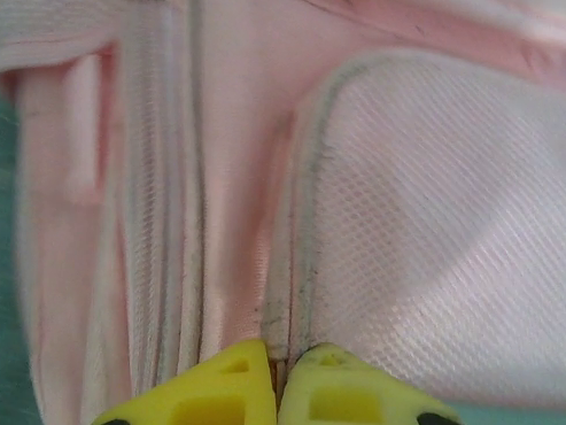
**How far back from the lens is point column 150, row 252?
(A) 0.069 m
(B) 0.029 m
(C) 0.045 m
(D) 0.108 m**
(D)

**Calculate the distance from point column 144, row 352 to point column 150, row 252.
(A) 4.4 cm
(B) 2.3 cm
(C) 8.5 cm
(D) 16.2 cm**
(B)

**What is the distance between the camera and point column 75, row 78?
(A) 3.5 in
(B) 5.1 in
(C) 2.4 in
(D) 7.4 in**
(B)

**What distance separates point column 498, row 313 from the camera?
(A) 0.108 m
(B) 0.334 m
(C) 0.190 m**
(A)

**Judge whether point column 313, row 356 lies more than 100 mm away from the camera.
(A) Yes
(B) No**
(B)

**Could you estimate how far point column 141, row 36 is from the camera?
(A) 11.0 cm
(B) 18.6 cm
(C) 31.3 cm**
(A)

